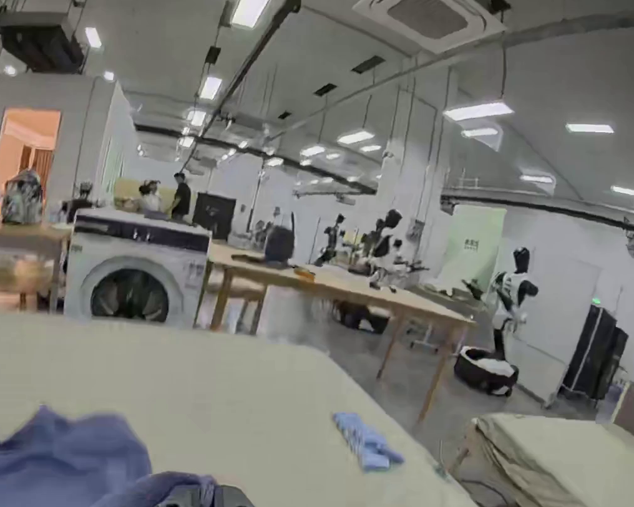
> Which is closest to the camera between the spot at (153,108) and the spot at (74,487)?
spot at (74,487)
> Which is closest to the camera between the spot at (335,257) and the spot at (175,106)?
spot at (335,257)
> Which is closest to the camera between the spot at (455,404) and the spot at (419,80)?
spot at (455,404)
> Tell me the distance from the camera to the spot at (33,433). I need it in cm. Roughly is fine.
31
